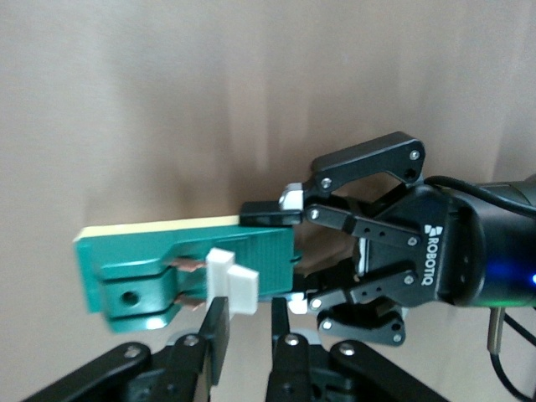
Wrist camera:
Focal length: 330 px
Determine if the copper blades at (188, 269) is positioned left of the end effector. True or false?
true

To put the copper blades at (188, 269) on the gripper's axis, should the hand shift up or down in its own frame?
up

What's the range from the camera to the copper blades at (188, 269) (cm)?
16.8 cm

